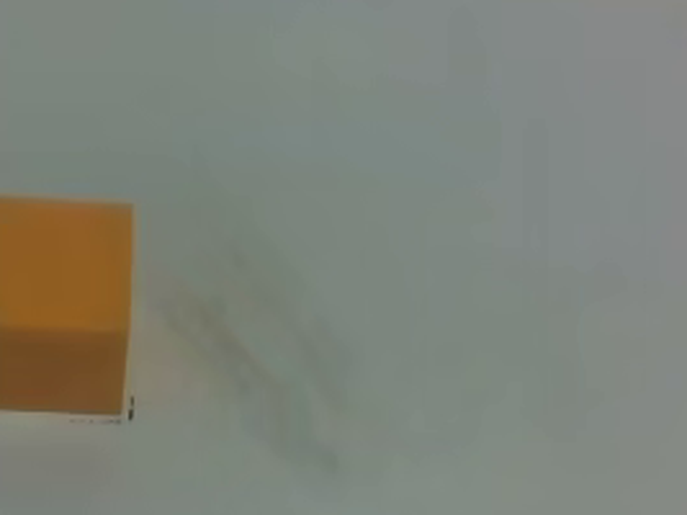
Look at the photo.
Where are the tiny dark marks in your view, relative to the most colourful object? Just below its lower right corner
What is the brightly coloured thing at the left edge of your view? It looks like an orange block or box, partly cut off by the edge of the photo.
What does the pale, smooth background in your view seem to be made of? I can't tell for sure; it is just a plain, blurry, greyish surface.
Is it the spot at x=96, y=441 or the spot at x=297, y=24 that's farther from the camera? spot at x=297, y=24
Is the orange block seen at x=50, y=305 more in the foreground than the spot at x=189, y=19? yes
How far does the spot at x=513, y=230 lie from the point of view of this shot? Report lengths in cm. 46.6
